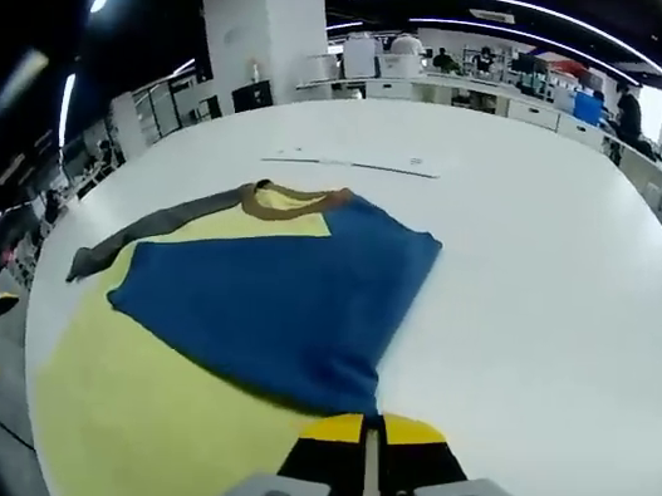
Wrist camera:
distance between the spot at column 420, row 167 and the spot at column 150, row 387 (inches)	14.7
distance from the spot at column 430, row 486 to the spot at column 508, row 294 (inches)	6.0
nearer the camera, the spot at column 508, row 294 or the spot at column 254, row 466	spot at column 254, row 466
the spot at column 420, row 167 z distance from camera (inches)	12.9
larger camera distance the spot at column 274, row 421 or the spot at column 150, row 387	spot at column 150, row 387
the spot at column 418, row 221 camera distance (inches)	9.2
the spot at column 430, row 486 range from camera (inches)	1.8
